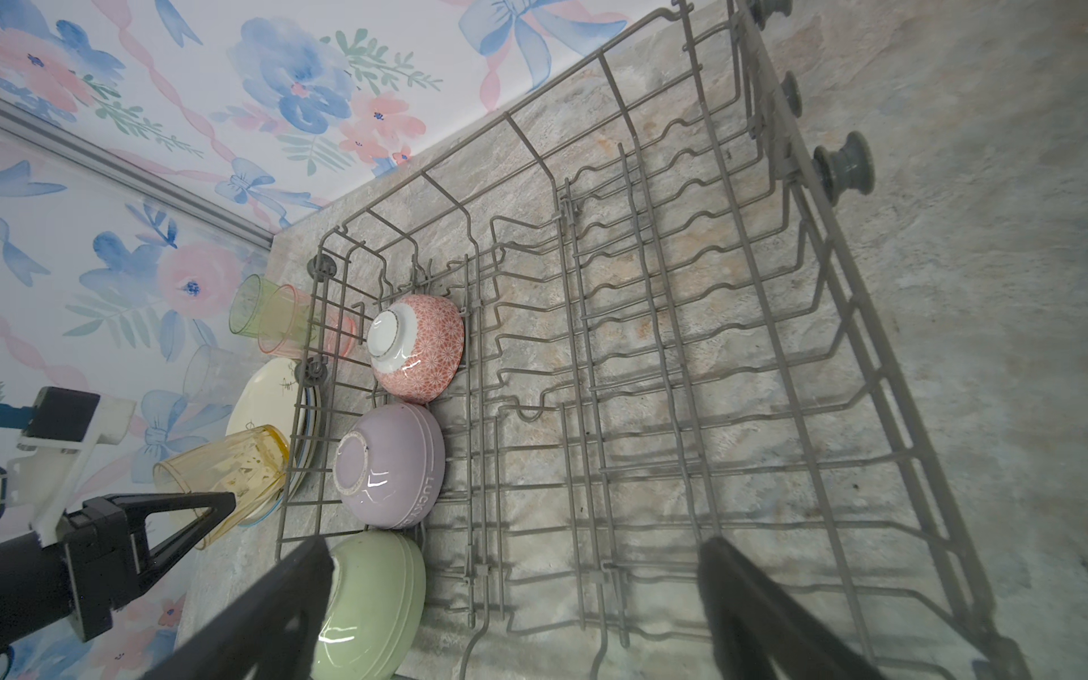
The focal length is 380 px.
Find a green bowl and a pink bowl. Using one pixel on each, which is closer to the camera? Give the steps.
Green bowl: pixel (379, 582), depth ≈ 30.4 cm
Pink bowl: pixel (417, 334), depth ≈ 37.3 cm
Compare the depths: 30.4 < 37.3
Closer to the camera: green bowl
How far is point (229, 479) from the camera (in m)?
0.359
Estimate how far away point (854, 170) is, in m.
0.179
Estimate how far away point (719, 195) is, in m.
0.298
